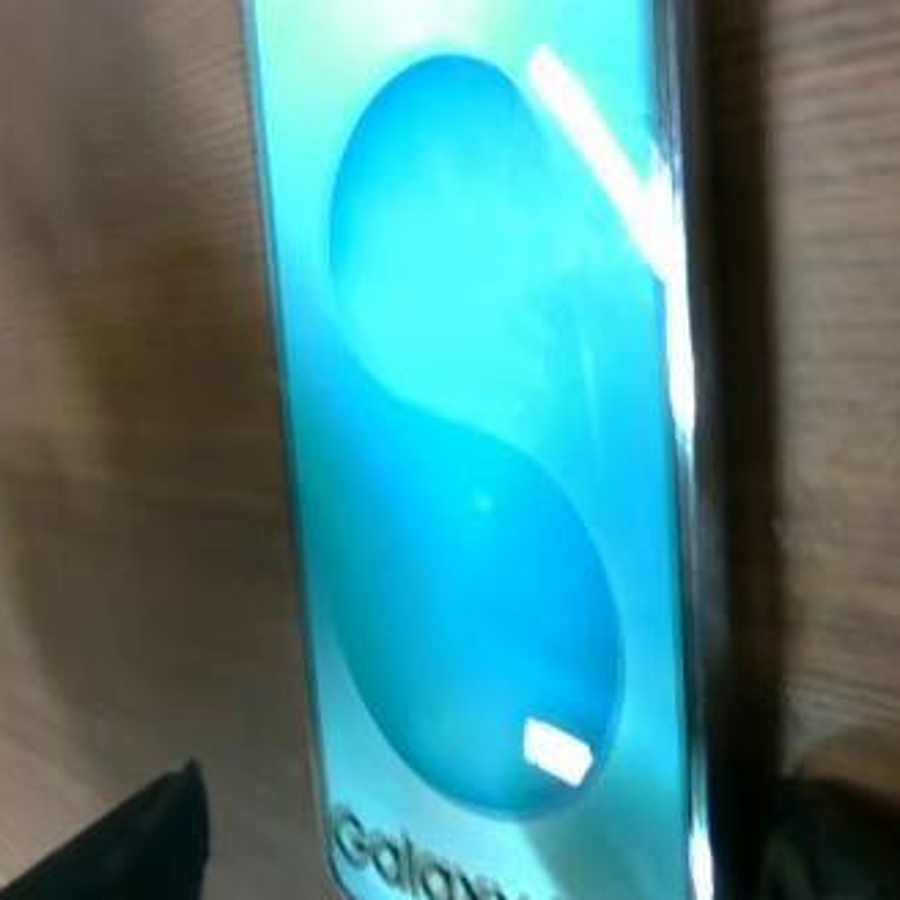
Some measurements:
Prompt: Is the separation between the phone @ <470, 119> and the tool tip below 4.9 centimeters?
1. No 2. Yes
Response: 1

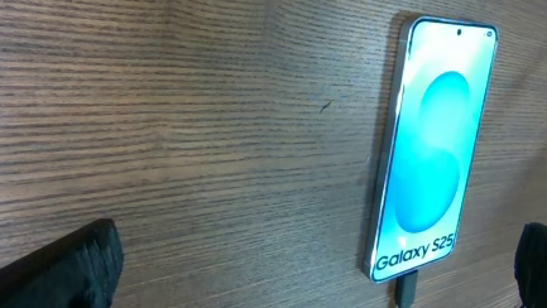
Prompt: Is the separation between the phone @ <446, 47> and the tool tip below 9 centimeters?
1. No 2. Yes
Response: 1

